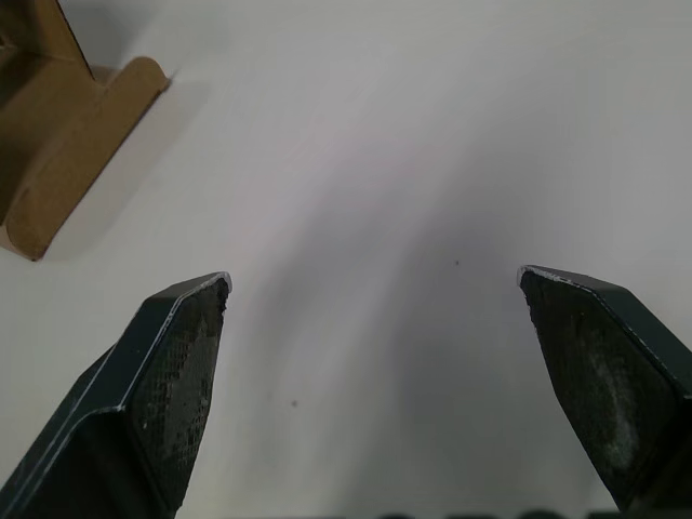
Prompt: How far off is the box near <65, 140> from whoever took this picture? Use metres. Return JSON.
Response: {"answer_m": 0.162}

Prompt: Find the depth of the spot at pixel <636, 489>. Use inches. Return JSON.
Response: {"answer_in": 2.5}

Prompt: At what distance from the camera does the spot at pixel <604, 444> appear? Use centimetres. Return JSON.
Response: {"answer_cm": 7.2}

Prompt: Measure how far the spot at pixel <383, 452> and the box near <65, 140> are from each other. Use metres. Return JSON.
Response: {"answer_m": 0.161}

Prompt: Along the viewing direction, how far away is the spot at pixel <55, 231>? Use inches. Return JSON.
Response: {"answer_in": 6.6}

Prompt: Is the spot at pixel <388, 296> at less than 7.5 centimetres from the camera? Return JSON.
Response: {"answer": false}

